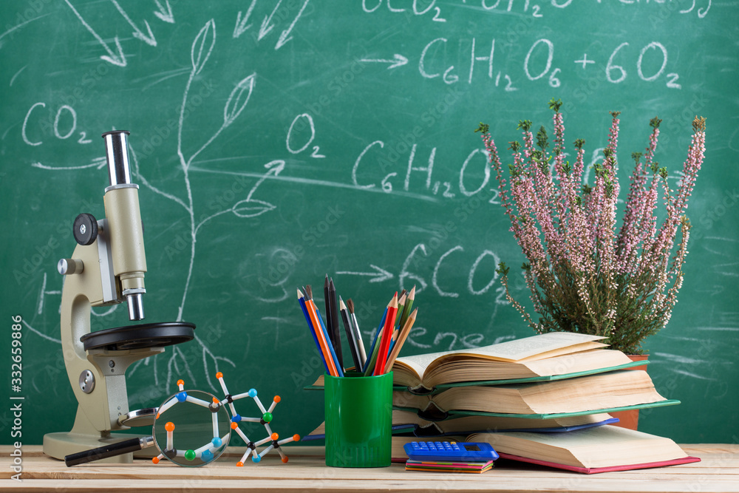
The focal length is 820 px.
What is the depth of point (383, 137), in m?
1.10
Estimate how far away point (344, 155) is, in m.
1.10
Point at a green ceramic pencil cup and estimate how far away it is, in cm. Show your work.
Pixel: (358, 420)
Edges: (357, 466), (360, 373)
Apparent size = √((360 - 357)² + (466 - 373)²) = 93 px
Physical size ≈ 9.4 cm
Distance = focal length · physical size / apparent size = 820 · 9.4 / 93 = 82.9 cm
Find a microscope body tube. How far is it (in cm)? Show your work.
Pixel: (125, 223)
Edges: (114, 131), (135, 319)
Apparent size = √((135 - 114)² + (319 - 131)²) = 189 px
Physical size ≈ 19.7 cm
Distance = focal length · physical size / apparent size = 820 · 19.7 / 189 = 85.5 cm
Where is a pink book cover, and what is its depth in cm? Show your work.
Pixel: (603, 469)
Edges: (498, 454), (699, 460)
Apparent size = √((699 - 498)² + (460 - 454)²) = 201 px
Physical size ≈ 20.4 cm
Distance = focal length · physical size / apparent size = 820 · 20.4 / 201 = 83.2 cm
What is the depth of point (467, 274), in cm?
109.6
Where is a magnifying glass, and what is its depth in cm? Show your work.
Pixel: (176, 432)
Edges: (66, 463), (230, 417)
Apparent size = √((230 - 66)² + (463 - 417)²) = 170 px
Physical size ≈ 17.4 cm
Distance = focal length · physical size / apparent size = 820 · 17.4 / 170 = 83.9 cm
